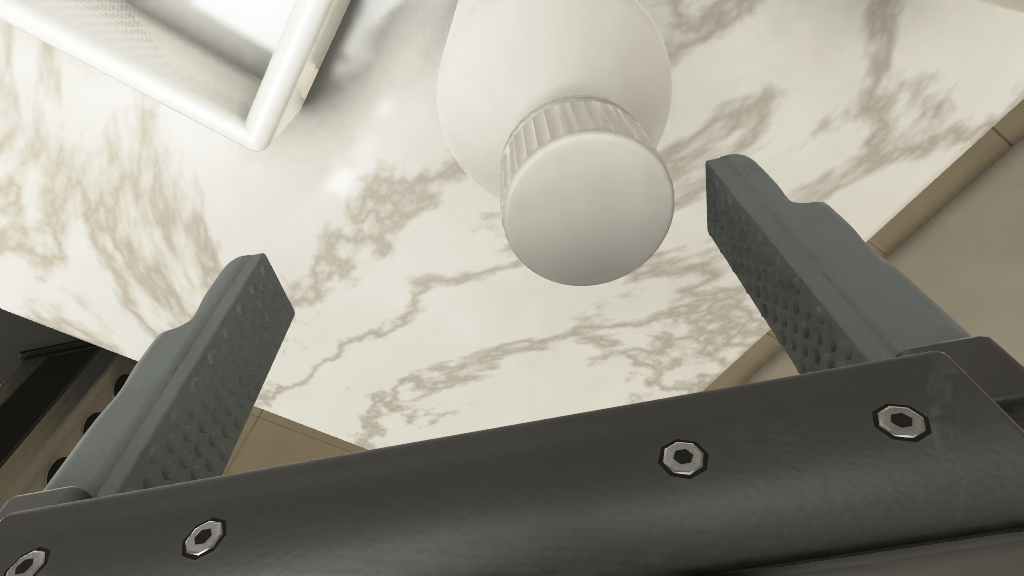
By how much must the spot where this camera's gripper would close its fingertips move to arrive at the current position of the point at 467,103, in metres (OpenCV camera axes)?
(-0.005, -0.034, -0.004)

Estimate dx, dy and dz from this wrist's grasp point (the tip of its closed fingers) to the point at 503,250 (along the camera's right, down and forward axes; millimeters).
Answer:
(2, -10, 191)

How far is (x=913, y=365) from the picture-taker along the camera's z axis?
0.062 m

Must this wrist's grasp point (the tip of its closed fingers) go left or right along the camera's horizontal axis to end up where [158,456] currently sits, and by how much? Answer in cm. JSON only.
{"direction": "left", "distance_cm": 5.3}

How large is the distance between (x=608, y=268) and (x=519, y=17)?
0.223 ft

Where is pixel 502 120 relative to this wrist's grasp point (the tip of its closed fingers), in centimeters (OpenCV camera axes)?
(0.4, -2.6, -1.6)

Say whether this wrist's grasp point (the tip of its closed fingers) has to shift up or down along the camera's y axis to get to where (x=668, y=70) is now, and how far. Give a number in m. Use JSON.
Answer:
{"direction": "up", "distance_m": 0.045}

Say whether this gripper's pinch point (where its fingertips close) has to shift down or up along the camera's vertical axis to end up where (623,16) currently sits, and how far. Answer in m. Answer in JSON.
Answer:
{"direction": "up", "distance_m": 0.054}

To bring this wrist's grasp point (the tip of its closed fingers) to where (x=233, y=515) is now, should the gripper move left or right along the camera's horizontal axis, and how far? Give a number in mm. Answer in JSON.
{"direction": "left", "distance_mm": 24}

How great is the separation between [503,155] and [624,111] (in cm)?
2.6

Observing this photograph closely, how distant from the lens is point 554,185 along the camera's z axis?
0.346 ft

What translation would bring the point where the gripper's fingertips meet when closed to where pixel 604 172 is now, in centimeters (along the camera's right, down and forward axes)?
(2.3, -0.8, -4.8)

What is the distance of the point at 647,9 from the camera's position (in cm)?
27.5

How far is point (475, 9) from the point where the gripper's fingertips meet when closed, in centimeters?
5.9

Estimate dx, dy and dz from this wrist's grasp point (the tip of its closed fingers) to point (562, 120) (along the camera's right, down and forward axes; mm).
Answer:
(15, -18, -46)

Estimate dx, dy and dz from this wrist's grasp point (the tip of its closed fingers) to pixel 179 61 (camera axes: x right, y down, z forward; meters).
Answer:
(-0.130, -0.081, 0.092)

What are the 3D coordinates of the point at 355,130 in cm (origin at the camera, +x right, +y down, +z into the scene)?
(-7.9, -8.0, 30.2)

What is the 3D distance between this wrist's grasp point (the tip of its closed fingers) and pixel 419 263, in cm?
20.0

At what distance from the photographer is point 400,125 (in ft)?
0.987

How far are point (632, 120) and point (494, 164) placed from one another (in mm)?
43
